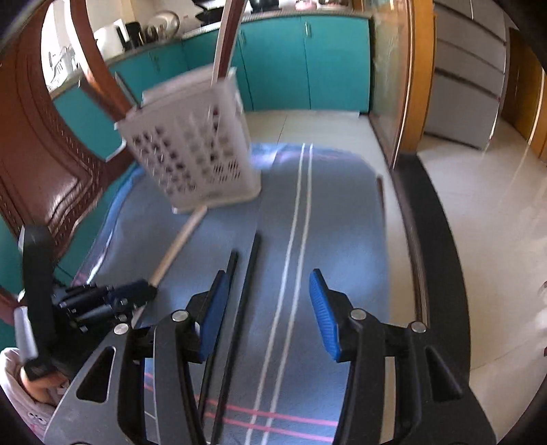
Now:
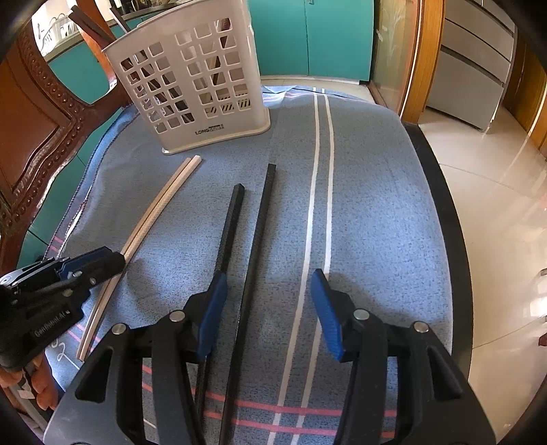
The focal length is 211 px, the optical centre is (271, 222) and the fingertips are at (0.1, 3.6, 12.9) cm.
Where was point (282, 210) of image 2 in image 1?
[265, 270]
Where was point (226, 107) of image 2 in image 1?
[222, 178]
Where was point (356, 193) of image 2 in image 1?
[323, 257]
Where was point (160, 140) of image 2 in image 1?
[169, 200]
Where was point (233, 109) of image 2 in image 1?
[228, 179]
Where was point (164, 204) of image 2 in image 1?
[174, 256]
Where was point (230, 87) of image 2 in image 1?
[224, 162]
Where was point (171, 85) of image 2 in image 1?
[175, 159]
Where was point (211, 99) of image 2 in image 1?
[209, 172]
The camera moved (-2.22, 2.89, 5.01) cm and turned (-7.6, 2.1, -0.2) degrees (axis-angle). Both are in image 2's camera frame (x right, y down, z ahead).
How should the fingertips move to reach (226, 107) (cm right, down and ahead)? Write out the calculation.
Same point in image 1: (222, 178)
Lens distortion: too large to triangulate
Depth by eye ~ 18.2 cm
Right of the camera ~ -4.4 cm
Down from the camera ~ -11.2 cm
From the fingertips = (right, down, depth) - fingertips = (-4.4, -11.2, 18.2) - (0.1, 3.6, 12.9) = (-4.5, -14.8, 5.3) cm
Is that point where the fingertips would close? no
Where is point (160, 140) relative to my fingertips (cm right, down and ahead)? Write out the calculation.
Same point in image 1: (169, 200)
Lens distortion: too large to triangulate
Depth by eye ~ 20.4 cm
Right of the camera ~ -12.6 cm
Down from the camera ~ -9.4 cm
From the fingertips = (right, down, depth) - fingertips = (-12.6, -9.4, 20.4) - (0.1, 3.6, 12.9) = (-12.7, -13.0, 7.5) cm
Is that point where the fingertips would close? no
